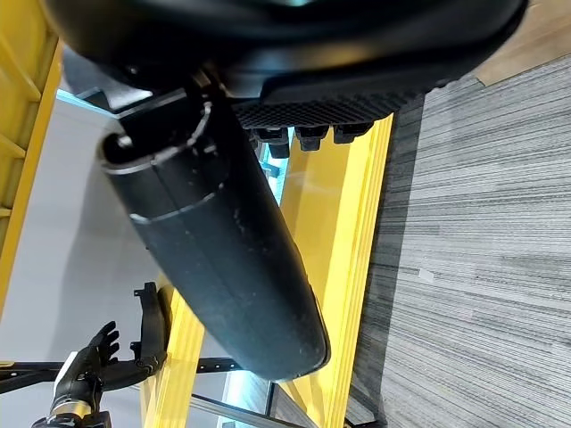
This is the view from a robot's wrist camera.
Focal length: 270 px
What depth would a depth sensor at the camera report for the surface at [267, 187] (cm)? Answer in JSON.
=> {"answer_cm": 7}
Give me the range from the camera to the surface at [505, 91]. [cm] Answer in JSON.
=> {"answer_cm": 65}
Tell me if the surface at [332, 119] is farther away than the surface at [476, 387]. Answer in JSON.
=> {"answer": false}
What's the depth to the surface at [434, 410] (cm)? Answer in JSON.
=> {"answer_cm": 63}
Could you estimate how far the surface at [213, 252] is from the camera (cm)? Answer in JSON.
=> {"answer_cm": 6}
